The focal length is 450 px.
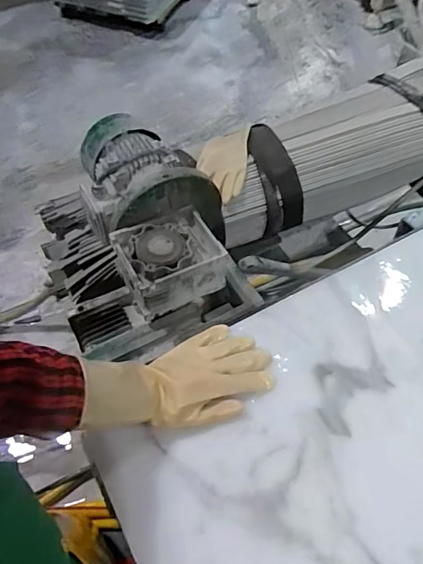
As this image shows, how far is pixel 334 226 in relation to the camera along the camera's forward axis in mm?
1298

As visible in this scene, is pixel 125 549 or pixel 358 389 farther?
pixel 125 549

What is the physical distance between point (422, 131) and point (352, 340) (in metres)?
0.602

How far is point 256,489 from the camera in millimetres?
548

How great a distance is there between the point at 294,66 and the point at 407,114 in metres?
1.471

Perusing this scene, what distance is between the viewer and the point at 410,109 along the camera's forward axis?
1013 millimetres

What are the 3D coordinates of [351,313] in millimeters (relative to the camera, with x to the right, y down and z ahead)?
(211, 48, 670)

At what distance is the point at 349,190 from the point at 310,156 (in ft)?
0.392

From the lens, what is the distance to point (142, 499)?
54.2 centimetres

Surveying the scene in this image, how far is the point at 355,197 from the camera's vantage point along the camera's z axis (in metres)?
1.050

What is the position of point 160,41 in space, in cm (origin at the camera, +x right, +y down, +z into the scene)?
(-27.7, -133.5, 251.9)

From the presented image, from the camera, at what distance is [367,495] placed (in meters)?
0.540

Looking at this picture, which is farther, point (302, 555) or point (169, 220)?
point (169, 220)

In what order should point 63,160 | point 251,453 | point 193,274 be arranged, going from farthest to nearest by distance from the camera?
point 63,160 → point 193,274 → point 251,453

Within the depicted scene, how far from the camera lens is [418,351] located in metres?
0.644

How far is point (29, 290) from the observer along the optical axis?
1.584m

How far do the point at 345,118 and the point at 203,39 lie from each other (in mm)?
1868

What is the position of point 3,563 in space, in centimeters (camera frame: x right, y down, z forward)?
(-12.1, 16.4, 27.0)

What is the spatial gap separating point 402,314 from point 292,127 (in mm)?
543

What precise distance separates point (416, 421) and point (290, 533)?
223mm

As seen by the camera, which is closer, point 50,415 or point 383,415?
point 50,415

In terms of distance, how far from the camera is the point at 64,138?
2.023 meters

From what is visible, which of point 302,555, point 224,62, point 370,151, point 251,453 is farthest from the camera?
point 224,62
